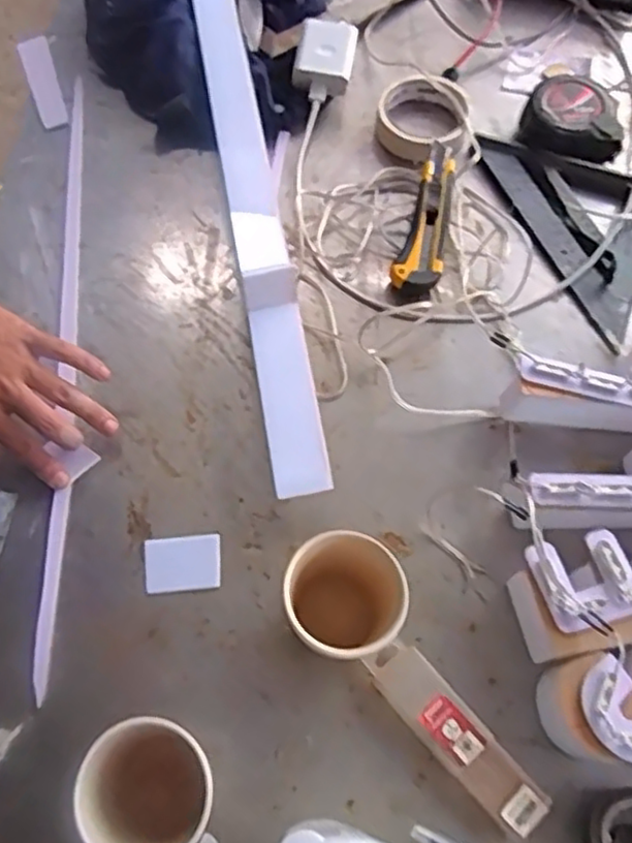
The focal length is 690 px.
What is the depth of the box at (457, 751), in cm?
44.5
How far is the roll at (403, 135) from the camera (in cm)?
67.6
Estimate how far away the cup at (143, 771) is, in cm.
40.2
